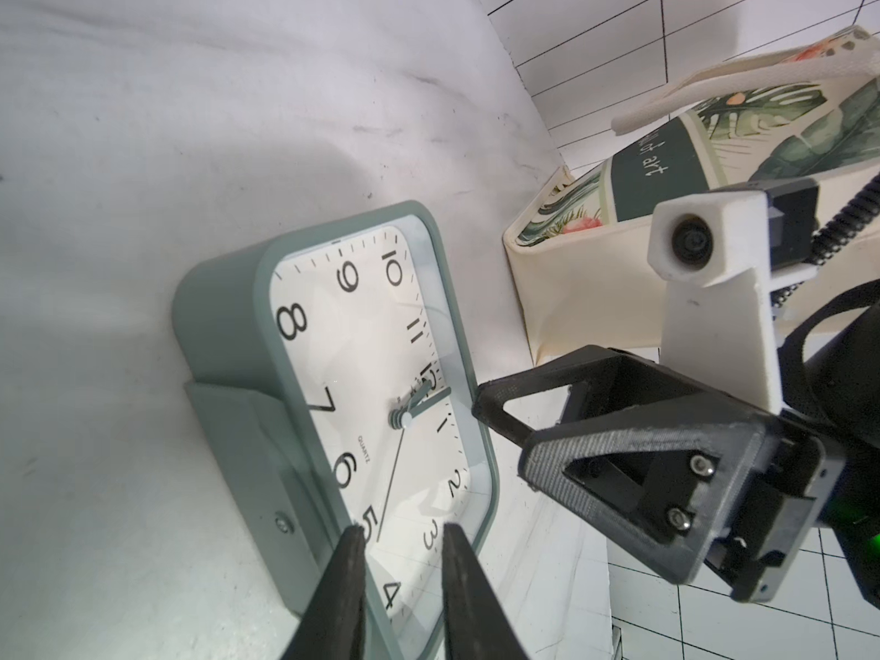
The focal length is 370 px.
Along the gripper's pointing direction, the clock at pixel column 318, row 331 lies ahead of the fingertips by 4cm.
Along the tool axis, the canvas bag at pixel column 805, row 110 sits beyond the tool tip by 24cm.
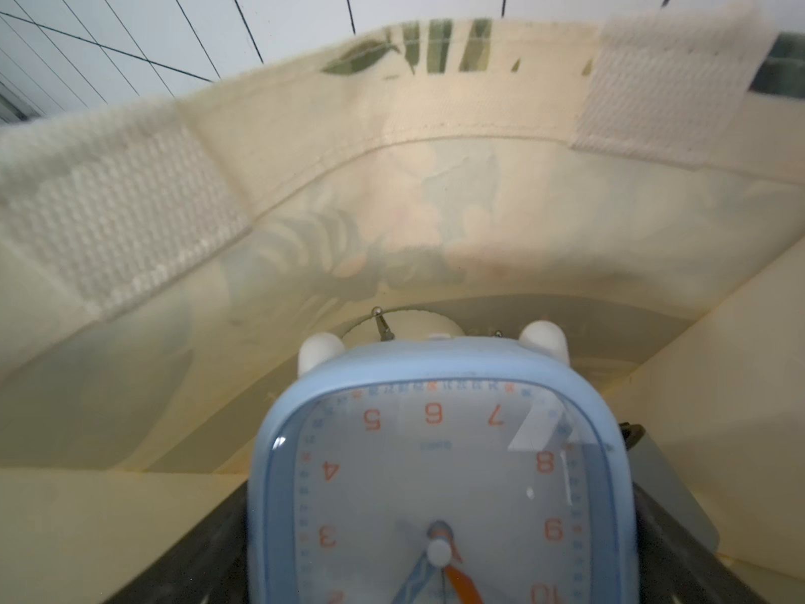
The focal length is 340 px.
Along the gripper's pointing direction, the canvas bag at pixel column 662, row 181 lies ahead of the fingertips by 5cm.
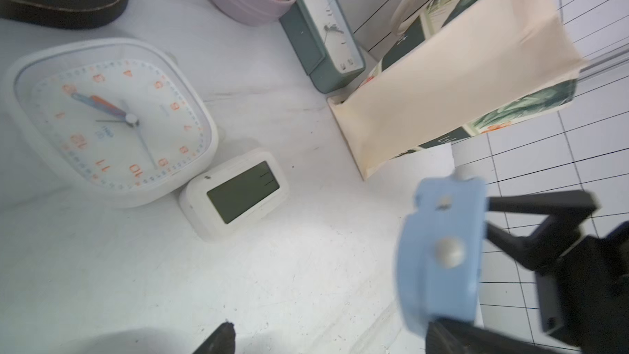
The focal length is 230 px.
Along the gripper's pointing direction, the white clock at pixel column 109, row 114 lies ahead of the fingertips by 9cm.
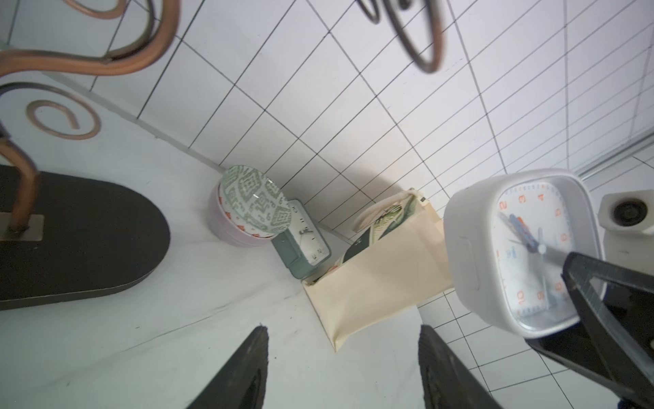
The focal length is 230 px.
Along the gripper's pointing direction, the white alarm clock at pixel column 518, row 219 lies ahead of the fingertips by 7cm.
